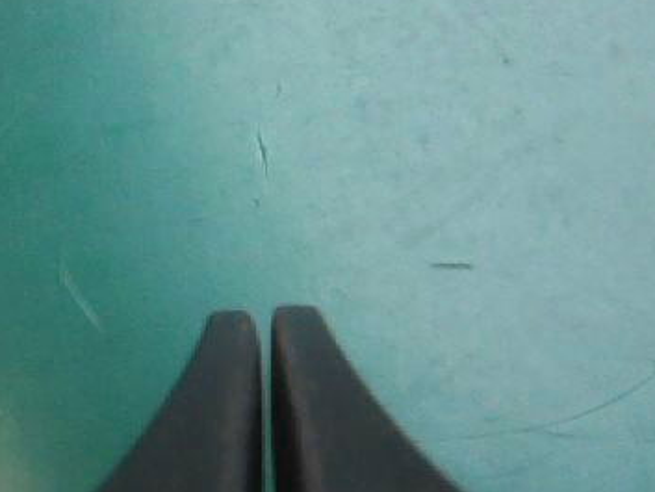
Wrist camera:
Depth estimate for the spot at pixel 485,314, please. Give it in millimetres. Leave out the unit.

216

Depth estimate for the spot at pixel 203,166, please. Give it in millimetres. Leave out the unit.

217

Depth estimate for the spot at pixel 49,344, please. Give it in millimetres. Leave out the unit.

208

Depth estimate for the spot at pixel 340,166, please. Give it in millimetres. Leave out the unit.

219

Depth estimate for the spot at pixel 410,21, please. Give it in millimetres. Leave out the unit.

226

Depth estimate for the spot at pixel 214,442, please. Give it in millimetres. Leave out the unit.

86

